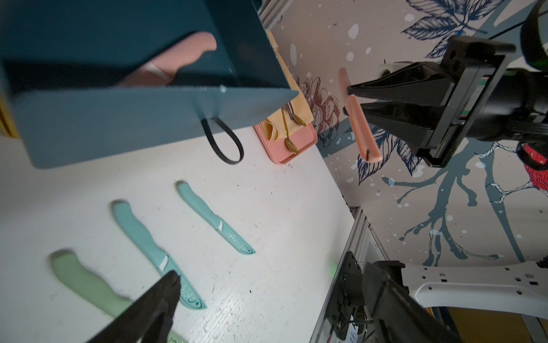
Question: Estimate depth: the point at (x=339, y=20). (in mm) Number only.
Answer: 581

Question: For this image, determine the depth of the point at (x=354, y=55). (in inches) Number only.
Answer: 23.2

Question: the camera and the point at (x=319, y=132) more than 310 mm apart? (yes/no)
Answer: yes

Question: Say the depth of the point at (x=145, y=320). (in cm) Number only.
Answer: 6.9

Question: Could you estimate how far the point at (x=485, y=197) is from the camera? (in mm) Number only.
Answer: 534

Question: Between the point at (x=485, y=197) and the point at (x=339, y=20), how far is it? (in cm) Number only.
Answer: 63.3

